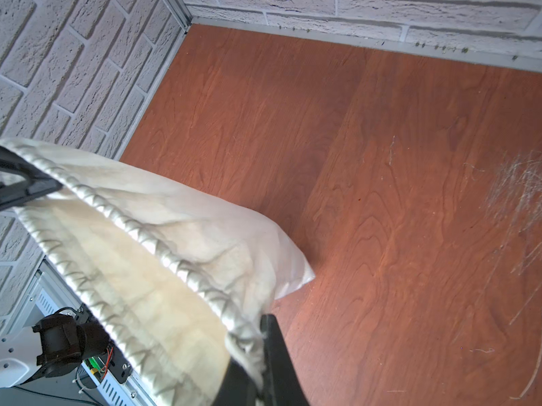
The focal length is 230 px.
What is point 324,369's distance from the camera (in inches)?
14.27

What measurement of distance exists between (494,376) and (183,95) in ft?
2.474

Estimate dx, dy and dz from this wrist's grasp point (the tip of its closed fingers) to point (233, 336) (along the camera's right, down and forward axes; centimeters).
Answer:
(-0.9, -0.8, -2.0)

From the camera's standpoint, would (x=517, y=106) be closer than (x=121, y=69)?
Yes

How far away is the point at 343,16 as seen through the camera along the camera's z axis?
0.470 m

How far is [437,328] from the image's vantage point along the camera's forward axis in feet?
1.106

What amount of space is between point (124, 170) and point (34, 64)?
562 mm

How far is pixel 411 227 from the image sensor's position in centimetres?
37.4

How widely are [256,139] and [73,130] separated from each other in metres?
0.469

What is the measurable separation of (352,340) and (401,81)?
433 millimetres

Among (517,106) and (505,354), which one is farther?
(517,106)

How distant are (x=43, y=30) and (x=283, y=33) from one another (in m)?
0.512

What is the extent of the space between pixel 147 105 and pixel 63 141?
216mm

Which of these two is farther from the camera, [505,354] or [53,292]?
[53,292]

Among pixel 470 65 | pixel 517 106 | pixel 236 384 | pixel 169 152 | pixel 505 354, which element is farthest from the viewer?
pixel 169 152

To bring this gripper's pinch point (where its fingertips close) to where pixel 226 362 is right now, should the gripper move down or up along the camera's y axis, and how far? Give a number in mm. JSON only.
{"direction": "down", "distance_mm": 27}

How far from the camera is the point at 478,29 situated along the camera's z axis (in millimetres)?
390

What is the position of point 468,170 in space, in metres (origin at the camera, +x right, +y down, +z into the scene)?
(0.309, -0.049, 0.371)

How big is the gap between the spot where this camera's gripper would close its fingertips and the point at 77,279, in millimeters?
105

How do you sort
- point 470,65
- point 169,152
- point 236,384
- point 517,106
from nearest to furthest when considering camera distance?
point 236,384, point 517,106, point 470,65, point 169,152

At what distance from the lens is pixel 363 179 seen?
412mm

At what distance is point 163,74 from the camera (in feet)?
2.164

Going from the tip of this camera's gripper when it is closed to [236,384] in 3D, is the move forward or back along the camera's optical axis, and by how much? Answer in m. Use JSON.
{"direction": "back", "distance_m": 0.034}

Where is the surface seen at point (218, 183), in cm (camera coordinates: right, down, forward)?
(-11.7, -4.0, 49.6)

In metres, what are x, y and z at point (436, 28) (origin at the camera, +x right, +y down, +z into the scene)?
(0.294, -0.291, 0.415)

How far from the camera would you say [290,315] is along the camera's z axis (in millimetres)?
394

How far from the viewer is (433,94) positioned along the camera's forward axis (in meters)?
0.411
